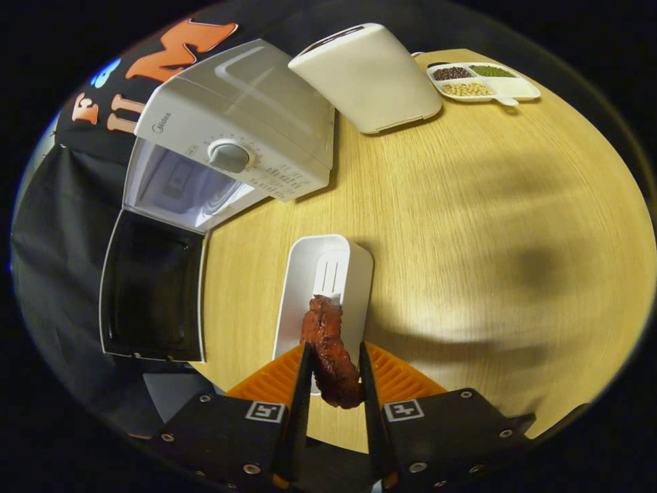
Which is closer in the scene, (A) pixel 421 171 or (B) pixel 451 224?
(B) pixel 451 224

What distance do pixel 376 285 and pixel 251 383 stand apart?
14.9 centimetres

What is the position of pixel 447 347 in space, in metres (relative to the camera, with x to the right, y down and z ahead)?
(0.098, 0.094, 0.147)

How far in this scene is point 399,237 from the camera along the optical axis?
20.5cm

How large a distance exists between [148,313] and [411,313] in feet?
1.537

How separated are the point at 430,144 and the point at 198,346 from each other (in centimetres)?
55.7

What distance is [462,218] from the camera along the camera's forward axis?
0.562 ft

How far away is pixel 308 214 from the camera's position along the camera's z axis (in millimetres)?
290

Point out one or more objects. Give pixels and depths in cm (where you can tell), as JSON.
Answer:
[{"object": "microwave door", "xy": [152, 287], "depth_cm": 35.1}, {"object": "wooden table", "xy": [491, 226], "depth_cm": 15.3}, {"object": "white tray", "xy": [326, 274], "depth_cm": 22.9}, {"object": "food", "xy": [330, 349], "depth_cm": 12.2}, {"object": "white toaster-like appliance", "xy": [367, 79]}]

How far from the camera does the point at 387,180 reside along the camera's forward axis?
231mm

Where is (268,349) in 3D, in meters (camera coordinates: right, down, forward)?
(-0.083, 0.160, 0.268)

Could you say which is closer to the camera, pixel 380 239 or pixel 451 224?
pixel 451 224

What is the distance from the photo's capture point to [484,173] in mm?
165

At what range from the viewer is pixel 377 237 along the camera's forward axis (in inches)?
8.60

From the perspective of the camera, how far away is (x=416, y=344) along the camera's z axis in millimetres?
164

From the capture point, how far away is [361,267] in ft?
0.622

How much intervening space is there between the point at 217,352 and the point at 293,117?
1.503 ft

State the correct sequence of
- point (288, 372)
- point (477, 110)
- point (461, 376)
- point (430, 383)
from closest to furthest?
1. point (430, 383)
2. point (288, 372)
3. point (461, 376)
4. point (477, 110)
